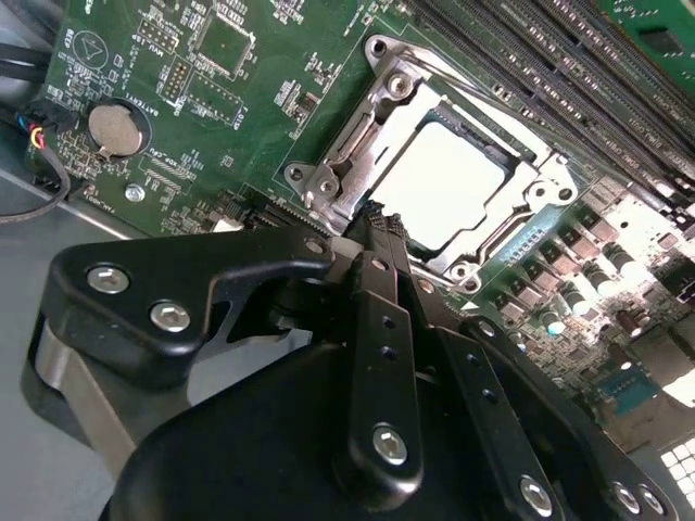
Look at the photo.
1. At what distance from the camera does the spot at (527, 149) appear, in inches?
Roughly 6 inches.
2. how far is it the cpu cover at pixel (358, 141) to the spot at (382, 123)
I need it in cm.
It comes to 1 centimeter.
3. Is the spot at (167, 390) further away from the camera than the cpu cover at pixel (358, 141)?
Nope.
